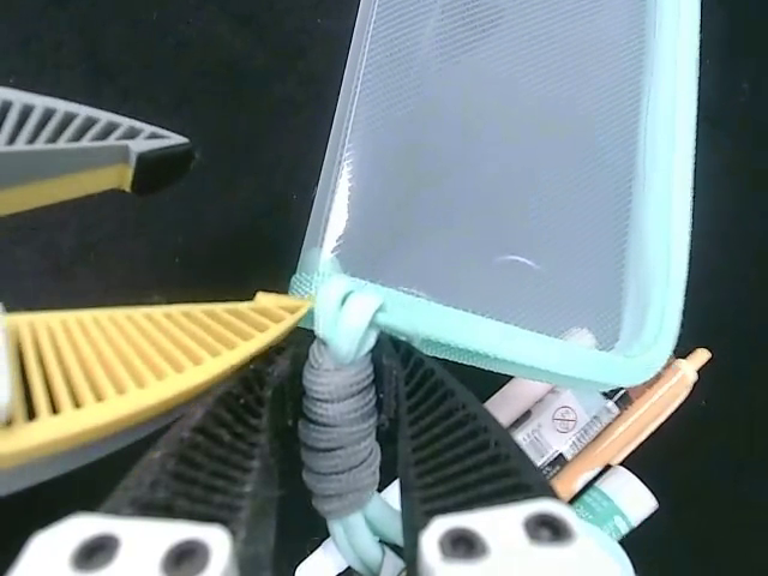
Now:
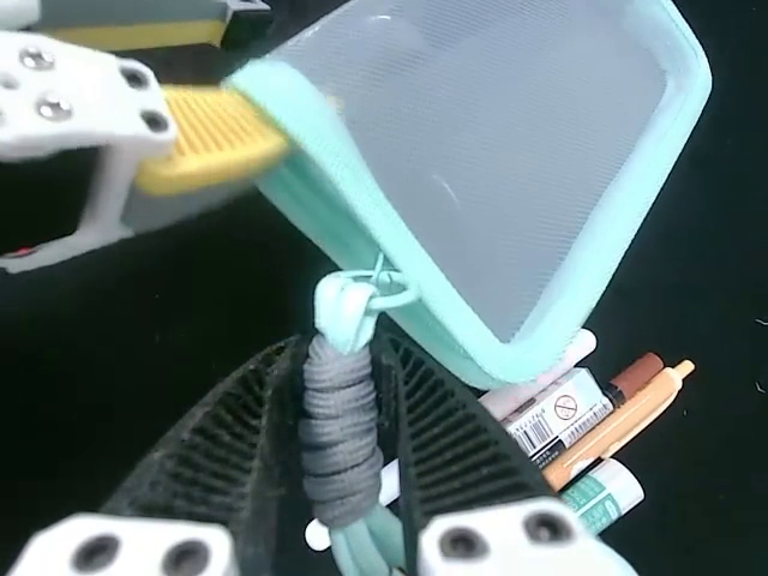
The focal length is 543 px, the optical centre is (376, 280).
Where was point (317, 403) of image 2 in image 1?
moved
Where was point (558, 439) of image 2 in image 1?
[559, 453]
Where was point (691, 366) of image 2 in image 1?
[708, 355]
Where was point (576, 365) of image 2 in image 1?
hidden
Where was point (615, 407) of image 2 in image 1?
[621, 410]
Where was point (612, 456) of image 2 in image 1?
[621, 463]
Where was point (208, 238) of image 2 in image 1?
[161, 277]
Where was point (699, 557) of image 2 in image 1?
[725, 556]
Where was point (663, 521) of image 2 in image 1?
[683, 523]
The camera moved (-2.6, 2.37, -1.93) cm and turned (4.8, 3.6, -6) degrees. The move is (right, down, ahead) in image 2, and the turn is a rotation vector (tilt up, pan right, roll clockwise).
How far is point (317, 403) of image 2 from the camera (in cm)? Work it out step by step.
Match in image 1: it moved, so can't triangulate
Depth ≈ 11.6 cm
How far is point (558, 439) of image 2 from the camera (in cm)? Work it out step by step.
Match in image 1: (559, 453)
Lens distortion: small
Corrected for the turn = (559, 453) rotated by (-4.8, -3.6, 6) degrees = (505, 518)
Shift in y = 518 - 439 = 79 px
Pixels from centre = 518 - 280 = 238 px
Depth = (focal length * move down - pixels from centre * move ahead) / shift = (543 * 2.37 - 238 * (-1.93)) / 79 = (1286.91 - (-459.34)) / 79 = 1746.25 / 79 = 22.1 cm
